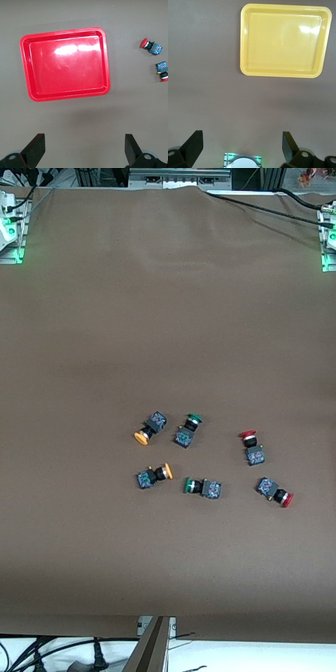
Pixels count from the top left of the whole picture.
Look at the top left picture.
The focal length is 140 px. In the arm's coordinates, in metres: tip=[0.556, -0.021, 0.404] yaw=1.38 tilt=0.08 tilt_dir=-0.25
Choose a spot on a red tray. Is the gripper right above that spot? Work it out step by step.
Red tray: pixel (64, 66)
Spot straight below the gripper: (91, 84)
Offset right in the picture ~ -0.110 m
Offset up in the picture ~ 0.073 m
Picture right, in the arm's axes = (cos(yaw), sin(yaw)) = (cos(1.38), sin(1.38)) = (0.190, 0.982)
Picture up, in the arm's axes = (-sin(yaw), cos(yaw)) = (-0.982, 0.190)
Move = offset right * picture right + offset up * picture up = -0.110 * (0.190, 0.982) + 0.073 * (-0.982, 0.190) = (-0.093, -0.094) m
New position = tip + move = (0.556, -0.021) + (-0.093, -0.094) = (0.463, -0.115) m
Length of the move = sqrt((-0.093)**2 + (-0.094)**2) = 0.132 m
Lined up (within 0.02 m)? 0.132 >= 0.02, so no
